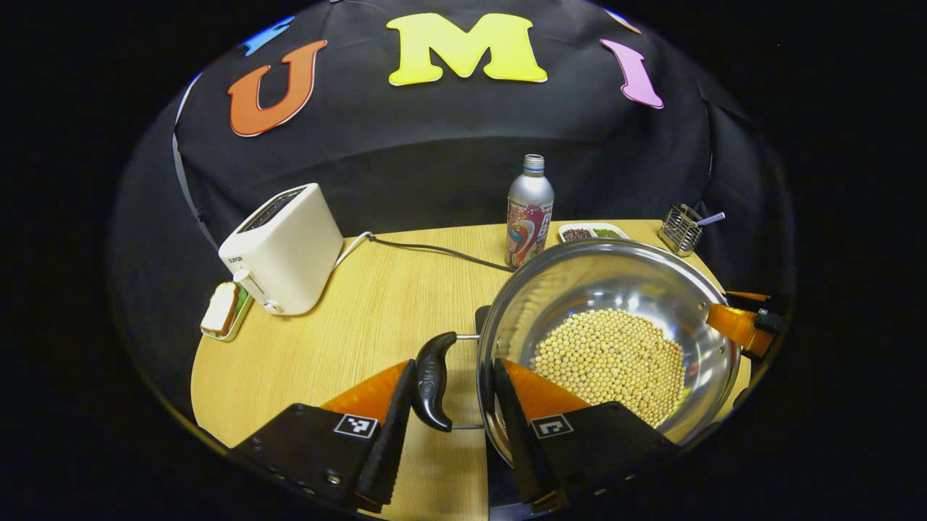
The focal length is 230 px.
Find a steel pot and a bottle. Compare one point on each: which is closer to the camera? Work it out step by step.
Steel pot: pixel (608, 318), depth ≈ 19.5 cm
Bottle: pixel (529, 210), depth ≈ 26.3 cm
Comparison: 19.5 < 26.3
Closer to the camera: steel pot
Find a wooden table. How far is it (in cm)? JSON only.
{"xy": [363, 318], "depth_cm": 28.8}
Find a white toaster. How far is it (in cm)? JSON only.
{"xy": [286, 246], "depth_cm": 24.4}
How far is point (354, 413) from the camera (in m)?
0.07
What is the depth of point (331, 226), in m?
0.38
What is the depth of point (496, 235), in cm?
41.8
